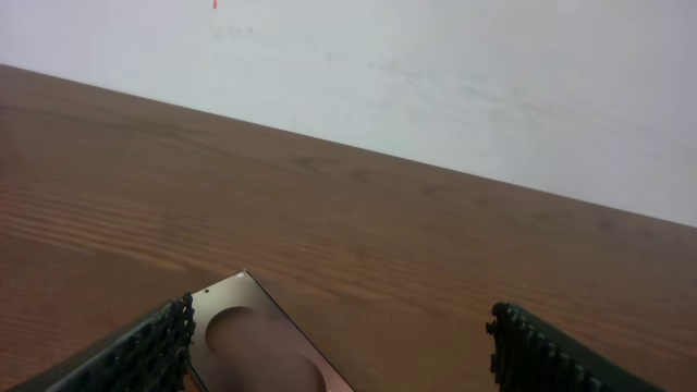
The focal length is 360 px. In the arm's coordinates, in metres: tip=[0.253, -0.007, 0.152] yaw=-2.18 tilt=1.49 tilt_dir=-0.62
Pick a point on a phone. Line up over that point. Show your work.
Phone: pixel (261, 348)
Where the gripper would land: below the image
Error right in the image ≈ -0.025 m
Error up in the image ≈ 0.094 m
Image right, in the arm's axes = (cos(yaw), sin(yaw)) = (cos(-2.18), sin(-2.18)) = (-0.572, -0.820)
Image up, in the arm's axes = (-sin(yaw), cos(yaw)) = (0.820, -0.572)
Move = error right × image right + error up × image up = -0.025 × (-0.572, -0.820) + 0.094 × (0.820, -0.572) = (0.091, -0.033) m
Target = tip + move = (0.253, -0.007) + (0.091, -0.033) = (0.344, -0.040) m
Distance to move = √(0.091² + (-0.033)²) = 0.097 m
Lined up to begin with (within 0.02 m)? 0.097 ≥ 0.02, so no
